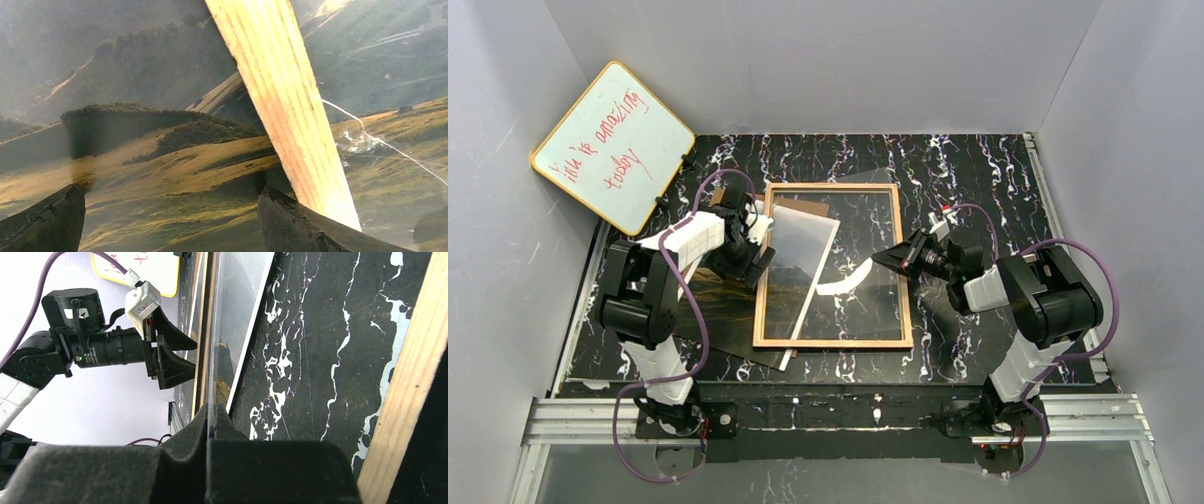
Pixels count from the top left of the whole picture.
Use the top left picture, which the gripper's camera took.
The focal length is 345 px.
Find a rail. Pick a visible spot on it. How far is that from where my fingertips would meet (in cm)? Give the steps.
Where the fingertips would meet: at (169, 190), depth ~ 14.9 cm
Rail: at (274, 75), depth ~ 11.0 cm
Forward = object depth - fingertip depth = 11.0 - 14.9 = -3.9 cm
Right of the fingertips ~ 3.4 cm
Down from the fingertips ~ -4.2 cm
Distance = sqrt(forward**2 + right**2 + down**2) = sqrt((-3.9)**2 + 3.4**2 + (-4.2)**2) = 6.7 cm
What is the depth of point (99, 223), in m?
0.164
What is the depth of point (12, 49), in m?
0.109
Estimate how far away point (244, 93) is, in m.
0.120
